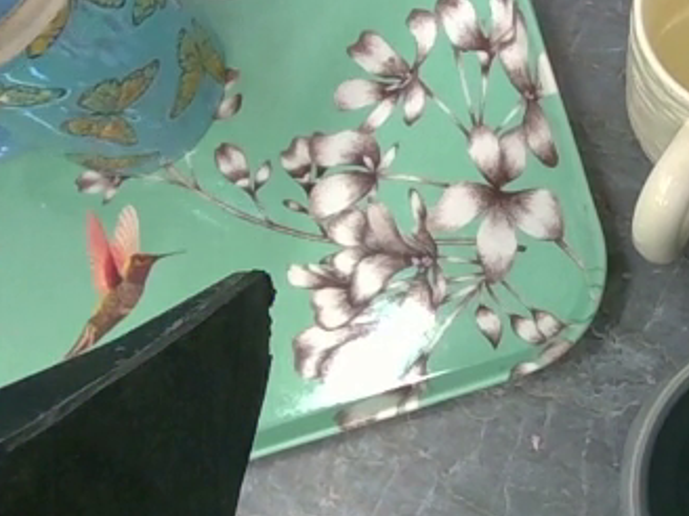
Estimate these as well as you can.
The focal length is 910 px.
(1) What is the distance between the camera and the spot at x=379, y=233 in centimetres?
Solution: 38.9 cm, roughly.
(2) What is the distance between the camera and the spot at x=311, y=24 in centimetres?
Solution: 42.3 cm, roughly.
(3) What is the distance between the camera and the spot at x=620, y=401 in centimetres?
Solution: 34.4 cm, roughly.
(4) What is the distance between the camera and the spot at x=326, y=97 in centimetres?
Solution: 41.2 cm, roughly.
